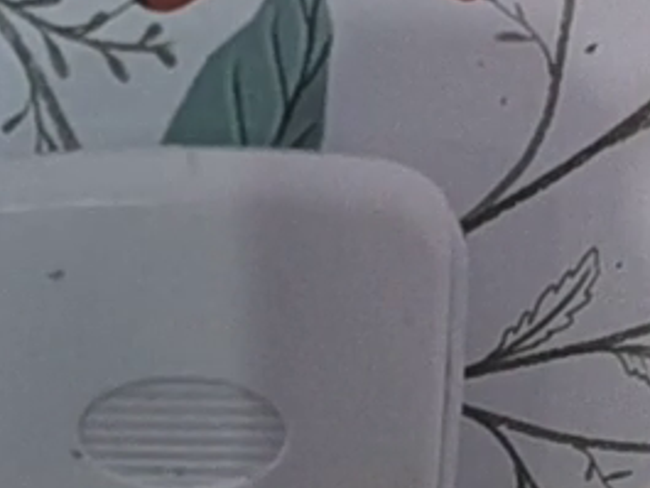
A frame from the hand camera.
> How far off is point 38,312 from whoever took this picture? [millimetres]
about 69 mm
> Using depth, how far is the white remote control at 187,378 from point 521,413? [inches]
about 1.7 in
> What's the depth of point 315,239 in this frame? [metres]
about 0.071 m
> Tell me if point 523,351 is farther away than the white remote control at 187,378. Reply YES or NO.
YES
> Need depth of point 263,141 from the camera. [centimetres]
about 8.9 cm
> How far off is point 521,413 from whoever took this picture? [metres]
about 0.096 m
